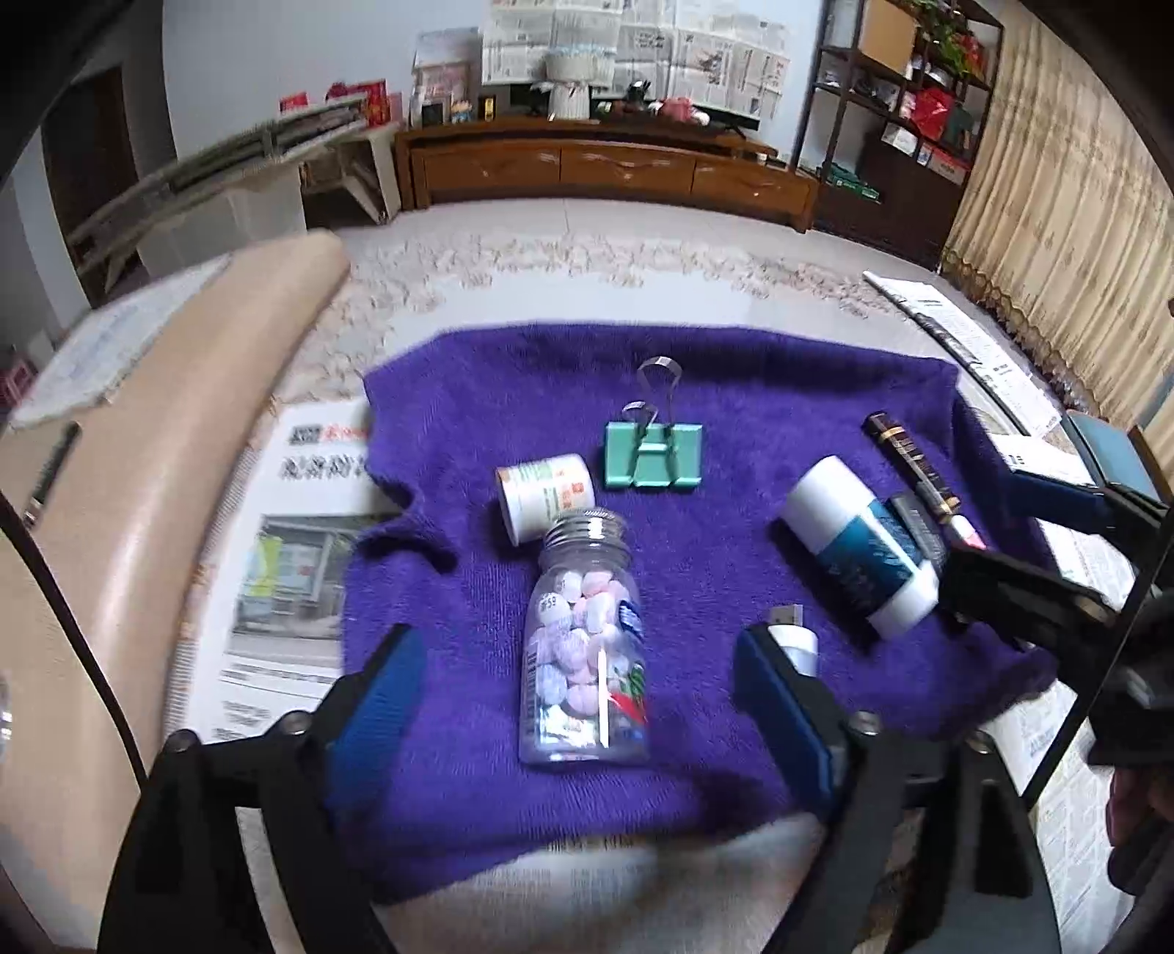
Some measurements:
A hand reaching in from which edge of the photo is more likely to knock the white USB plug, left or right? Right.
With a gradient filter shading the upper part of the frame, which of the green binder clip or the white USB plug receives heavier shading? The green binder clip.
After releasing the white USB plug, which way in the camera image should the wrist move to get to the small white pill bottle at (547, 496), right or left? Left.
